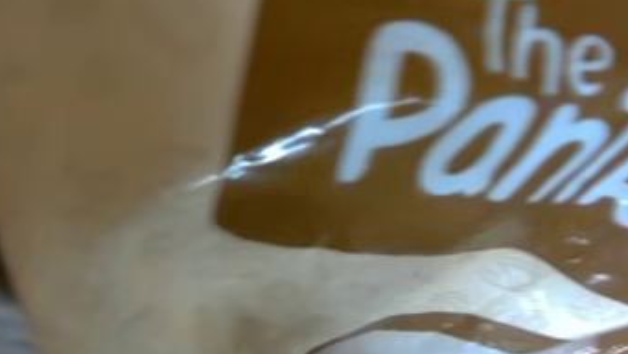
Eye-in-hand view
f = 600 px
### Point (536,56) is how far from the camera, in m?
I'd estimate 0.105 metres.

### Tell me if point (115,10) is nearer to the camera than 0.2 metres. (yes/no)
Yes.

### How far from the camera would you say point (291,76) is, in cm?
About 8.7 centimetres from the camera.

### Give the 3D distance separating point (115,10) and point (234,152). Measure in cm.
Just about 2.6 centimetres.

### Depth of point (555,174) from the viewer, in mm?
It's roughly 120 millimetres from the lens.

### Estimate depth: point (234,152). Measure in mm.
88 millimetres.

